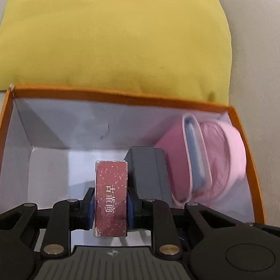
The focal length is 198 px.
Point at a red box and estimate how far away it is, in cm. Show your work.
Pixel: (111, 196)
Edges: (110, 237), (111, 161)
Span in pixels = √((111 - 110)² + (237 - 161)²) = 76 px
Real span ≈ 5.5 cm
Distance from the camera = focal length · real span / span in pixels = 198 · 5.5 / 76 = 14.3 cm
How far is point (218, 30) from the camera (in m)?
0.272
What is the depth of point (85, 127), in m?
0.199
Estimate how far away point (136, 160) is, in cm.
17.8
